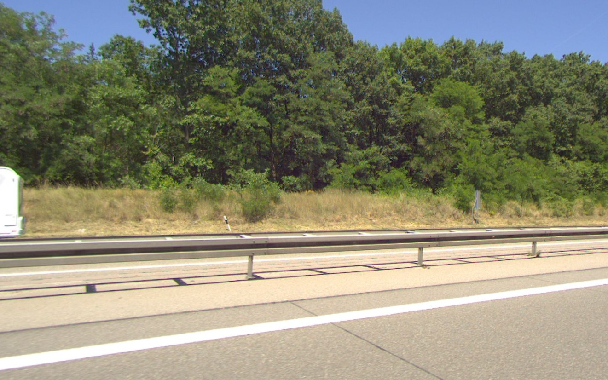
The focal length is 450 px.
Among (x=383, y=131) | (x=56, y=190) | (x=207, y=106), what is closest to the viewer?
(x=56, y=190)

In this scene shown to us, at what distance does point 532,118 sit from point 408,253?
5782 cm

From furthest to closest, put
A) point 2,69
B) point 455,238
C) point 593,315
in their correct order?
point 2,69
point 455,238
point 593,315

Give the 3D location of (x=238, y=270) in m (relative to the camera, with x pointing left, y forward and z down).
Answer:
(1.25, 8.76, 1.48)

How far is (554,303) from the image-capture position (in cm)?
607

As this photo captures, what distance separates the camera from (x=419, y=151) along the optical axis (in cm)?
5175

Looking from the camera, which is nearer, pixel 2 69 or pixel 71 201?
pixel 71 201

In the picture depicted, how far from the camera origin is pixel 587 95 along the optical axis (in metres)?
69.5

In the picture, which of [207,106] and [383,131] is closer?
[207,106]

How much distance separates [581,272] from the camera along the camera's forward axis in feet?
28.4

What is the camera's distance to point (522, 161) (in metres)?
48.4

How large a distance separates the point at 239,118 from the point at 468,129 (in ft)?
90.3

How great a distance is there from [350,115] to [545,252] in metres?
34.3

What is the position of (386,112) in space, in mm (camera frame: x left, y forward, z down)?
(-9009, 48881, -8150)

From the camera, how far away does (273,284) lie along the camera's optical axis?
7.37 metres

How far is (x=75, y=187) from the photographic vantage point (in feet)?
56.0

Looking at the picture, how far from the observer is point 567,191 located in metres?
47.4

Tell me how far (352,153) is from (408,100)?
11.5 m

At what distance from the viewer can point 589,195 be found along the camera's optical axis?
50.3 metres

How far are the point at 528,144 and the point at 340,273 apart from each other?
2551 inches

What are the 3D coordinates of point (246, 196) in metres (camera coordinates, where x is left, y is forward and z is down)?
(3.85, 31.07, 0.45)

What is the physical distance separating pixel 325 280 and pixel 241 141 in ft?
106

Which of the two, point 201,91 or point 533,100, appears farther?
point 533,100
